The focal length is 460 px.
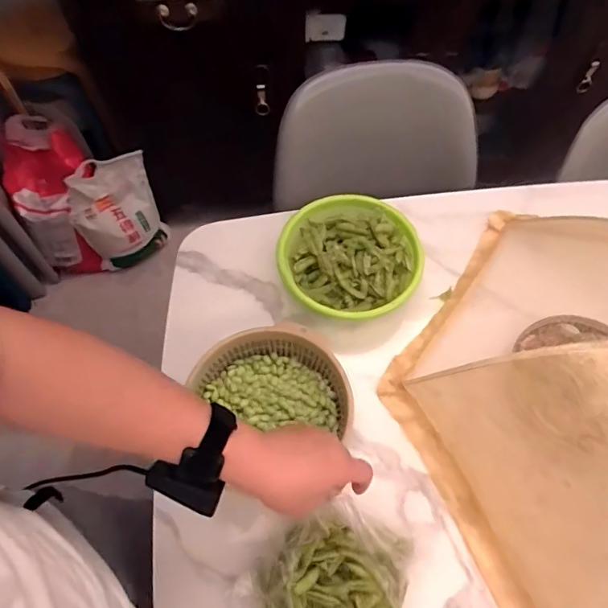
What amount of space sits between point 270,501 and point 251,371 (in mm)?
236

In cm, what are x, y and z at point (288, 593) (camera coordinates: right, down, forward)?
(-1.6, 29.5, 47.1)

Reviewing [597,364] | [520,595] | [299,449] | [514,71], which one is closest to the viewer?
[299,449]

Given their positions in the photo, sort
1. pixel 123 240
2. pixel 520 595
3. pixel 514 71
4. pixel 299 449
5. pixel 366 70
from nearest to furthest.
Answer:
pixel 299 449 → pixel 520 595 → pixel 366 70 → pixel 514 71 → pixel 123 240

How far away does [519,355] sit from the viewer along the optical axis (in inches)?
20.28

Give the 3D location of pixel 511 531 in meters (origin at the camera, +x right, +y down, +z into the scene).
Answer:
(0.236, 0.258, 0.526)

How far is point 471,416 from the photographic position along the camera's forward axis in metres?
0.558

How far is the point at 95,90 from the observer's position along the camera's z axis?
1.482 meters

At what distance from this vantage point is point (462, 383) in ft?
1.848

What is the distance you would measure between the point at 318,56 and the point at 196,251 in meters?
0.881

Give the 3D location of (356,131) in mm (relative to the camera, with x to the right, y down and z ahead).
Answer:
(110, -359, 962)

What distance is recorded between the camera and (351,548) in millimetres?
514

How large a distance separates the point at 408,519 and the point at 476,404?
0.168 m

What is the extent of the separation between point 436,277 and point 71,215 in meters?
1.214

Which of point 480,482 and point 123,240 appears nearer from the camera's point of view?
point 480,482

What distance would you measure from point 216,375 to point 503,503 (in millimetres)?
386

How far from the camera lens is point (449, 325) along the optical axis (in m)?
0.679

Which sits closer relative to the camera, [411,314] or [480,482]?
[480,482]

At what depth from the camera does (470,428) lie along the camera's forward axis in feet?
1.841

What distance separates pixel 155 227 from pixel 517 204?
126.4cm

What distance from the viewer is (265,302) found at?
72.2 centimetres

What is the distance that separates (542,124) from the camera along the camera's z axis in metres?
1.532

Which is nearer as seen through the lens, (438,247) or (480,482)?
(480,482)
